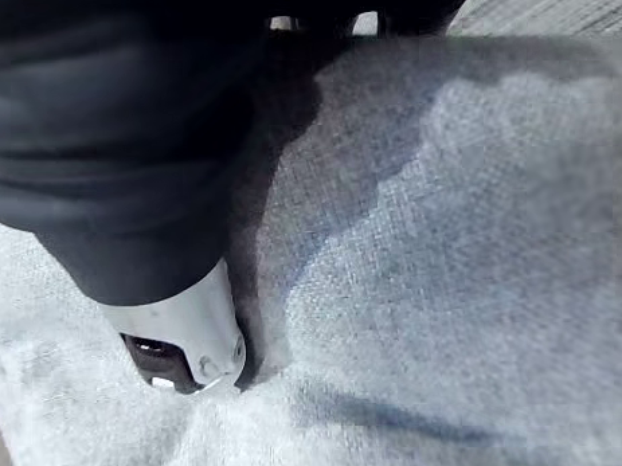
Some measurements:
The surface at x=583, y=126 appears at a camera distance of 2.2 inches.
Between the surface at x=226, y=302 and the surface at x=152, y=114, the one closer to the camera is the surface at x=152, y=114.
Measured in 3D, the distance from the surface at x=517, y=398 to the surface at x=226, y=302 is 1.7 inches.
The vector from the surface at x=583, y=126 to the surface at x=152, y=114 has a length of 2.1 inches.
